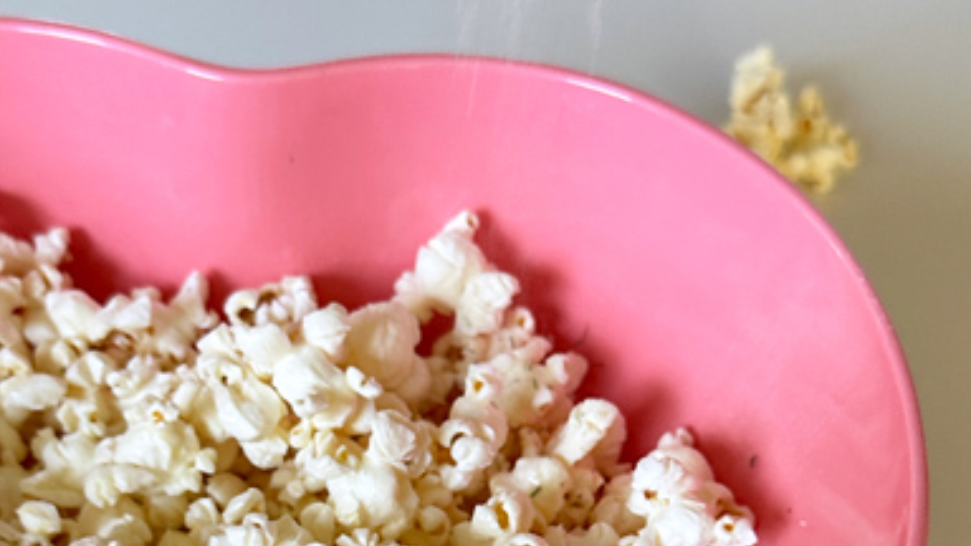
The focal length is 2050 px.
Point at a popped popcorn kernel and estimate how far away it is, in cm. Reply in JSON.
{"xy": [787, 125], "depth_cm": 39.8}
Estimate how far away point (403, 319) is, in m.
0.35
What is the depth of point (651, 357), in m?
0.36
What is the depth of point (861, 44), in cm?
42.6
